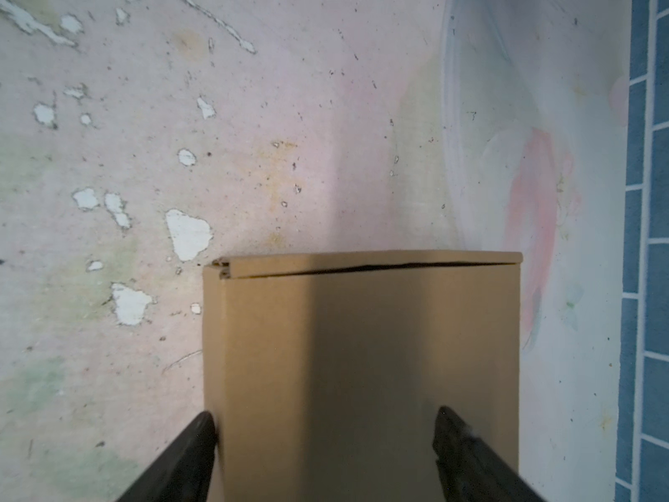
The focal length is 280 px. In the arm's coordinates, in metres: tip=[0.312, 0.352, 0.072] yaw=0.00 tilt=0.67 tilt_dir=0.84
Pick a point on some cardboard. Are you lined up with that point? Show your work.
Cardboard: at (345, 340)
Spot straight below the gripper: (315, 417)
Offset right in the image ≈ 0.012 m
Offset up in the image ≈ 0.024 m
Image right, in the arm's axes = (cos(yaw), sin(yaw)) = (cos(0.00), sin(0.00)) = (1.000, 0.000)
Image up, in the arm's axes = (-sin(yaw), cos(yaw)) = (0.000, 1.000)
Move = offset right × image right + offset up × image up = 0.012 × (1.000, 0.000) + 0.024 × (0.000, 1.000) = (0.012, 0.024) m
New position = tip + move = (0.312, 0.352) + (0.012, 0.024) = (0.324, 0.376) m
Distance to move = √(0.012² + 0.024²) = 0.027 m
Lined up (within 0.02 m)? 0.027 ≥ 0.02, so no
